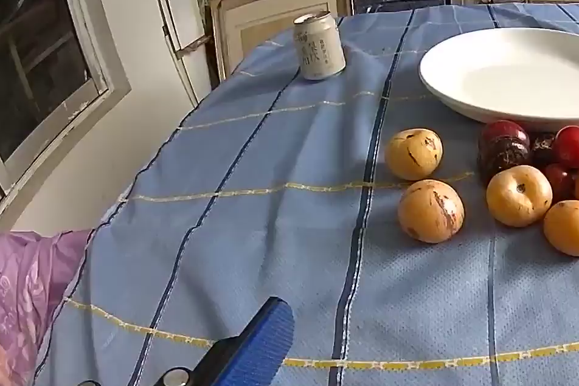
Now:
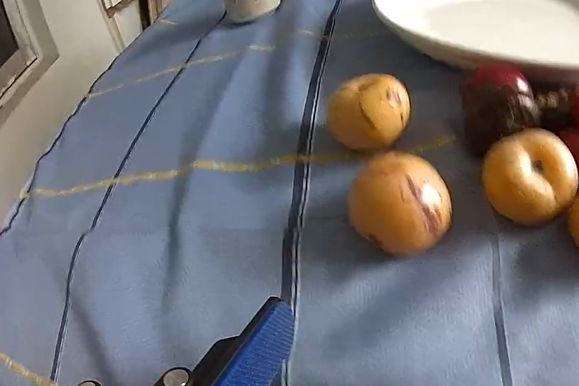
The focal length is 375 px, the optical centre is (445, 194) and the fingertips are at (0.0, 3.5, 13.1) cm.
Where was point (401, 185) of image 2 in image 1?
[431, 199]
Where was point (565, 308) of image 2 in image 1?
[537, 282]
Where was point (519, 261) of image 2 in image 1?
[507, 250]
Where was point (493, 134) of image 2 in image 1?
[495, 169]
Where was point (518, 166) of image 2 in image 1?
[508, 188]
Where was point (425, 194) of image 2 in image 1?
[446, 204]
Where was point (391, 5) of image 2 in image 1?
[435, 75]
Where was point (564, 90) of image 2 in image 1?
[555, 137]
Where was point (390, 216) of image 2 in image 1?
[423, 219]
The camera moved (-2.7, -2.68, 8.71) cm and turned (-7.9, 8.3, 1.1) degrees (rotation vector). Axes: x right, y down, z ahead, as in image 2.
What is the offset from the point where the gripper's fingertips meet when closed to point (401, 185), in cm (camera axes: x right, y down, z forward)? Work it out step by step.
In image 1: (431, 199)
Lens distortion: small
With the camera's turn undone = (431, 199) rotated by (7.9, -8.3, -1.1) degrees = (375, 147)
Shift in y = 147 − 185 = -38 px
Pixels from centre = 147 − 194 = -47 px
Depth = (focal length × move down − pixels from centre × move ahead) ÷ shift = (375 × (-2.68) − (-47) × 8.71) ÷ (-38) = (-1005 − (-409.37)) ÷ (-38) = -595.63 ÷ (-38) = 15.7 cm
Right of the camera = (x − centre x) × depth ÷ focal length = (401 − 445) × 15.7 ÷ 375 = -1.8 cm
Down from the camera = (y − centre y) × depth ÷ focal length = (185 − 194) × 15.7 ÷ 375 = -0.4 cm
From the fingertips = (right, down, depth) − fingertips = (-1.8, -0.4, 15.7) − (0.0, 3.5, 13.1) = (-1.8, -3.9, 2.6) cm
Is that point where the fingertips would close? no
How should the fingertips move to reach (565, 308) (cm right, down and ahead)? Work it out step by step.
In image 1: (537, 282)
Lens distortion: large, but it has little effect on this depth
With the camera's turn undone = (537, 282) rotated by (7.9, -8.3, -1.1) degrees = (481, 226)
Shift in x = 481 − 565 = -84 px
Pixels from centre = 481 − 445 = 36 px
Depth = (focal length × move right − pixels from centre × move ahead) ÷ shift = (375 × (-2.7) − 36 × 8.71) ÷ (-84) = (-1012.5 − 313.56) ÷ (-84) = -1326.06 ÷ (-84) = 15.8 cm
Right of the camera ≈ 5.4 cm
Down from the camera ≈ 5.1 cm
From the fingertips = (right, down, depth) − fingertips = (5.4, 5.1, 15.8) − (0.0, 3.5, 13.1) = (5.4, 1.6, 2.7) cm
Is that point where the fingertips would close? no
